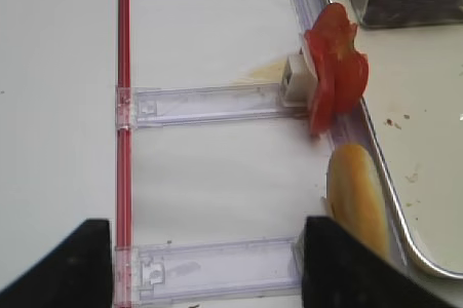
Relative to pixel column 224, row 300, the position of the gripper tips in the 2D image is higher.
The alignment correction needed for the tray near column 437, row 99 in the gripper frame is 18.4 centimetres to the right and 4.6 centimetres down.
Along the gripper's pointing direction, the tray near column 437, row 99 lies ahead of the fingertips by 27.6 centimetres.
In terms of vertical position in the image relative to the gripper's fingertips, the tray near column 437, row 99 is further up.
